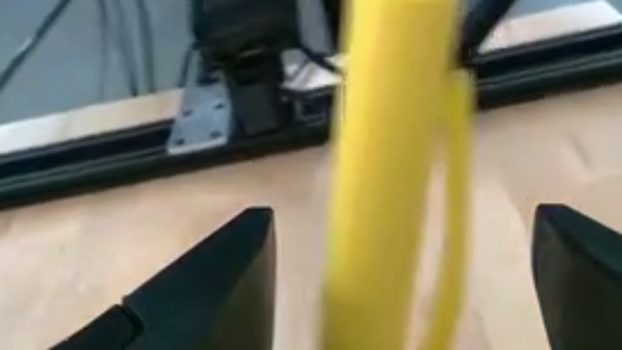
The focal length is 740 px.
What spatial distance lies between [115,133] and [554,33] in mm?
431

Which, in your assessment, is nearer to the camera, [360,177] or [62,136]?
[360,177]

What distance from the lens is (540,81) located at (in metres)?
0.618

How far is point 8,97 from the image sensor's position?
130.29 inches

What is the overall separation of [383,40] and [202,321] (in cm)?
3.3

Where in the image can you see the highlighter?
[405,72]

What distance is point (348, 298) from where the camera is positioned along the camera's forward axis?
0.084 meters

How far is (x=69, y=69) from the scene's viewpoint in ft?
11.243

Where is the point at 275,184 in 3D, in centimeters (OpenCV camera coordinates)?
(-2.8, 0.6, 60.0)

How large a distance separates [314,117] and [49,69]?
313.9 centimetres

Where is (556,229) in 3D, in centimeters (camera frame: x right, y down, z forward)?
(3.2, 0.7, 9.6)

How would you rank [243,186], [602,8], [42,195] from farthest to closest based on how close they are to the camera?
[602,8], [42,195], [243,186]

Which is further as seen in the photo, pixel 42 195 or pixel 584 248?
pixel 42 195

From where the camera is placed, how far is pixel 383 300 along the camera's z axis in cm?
8.4

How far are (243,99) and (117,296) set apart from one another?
19.7 cm

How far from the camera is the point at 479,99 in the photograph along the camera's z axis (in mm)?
624

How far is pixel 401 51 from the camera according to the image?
0.246 ft

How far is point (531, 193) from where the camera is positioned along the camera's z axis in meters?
0.519
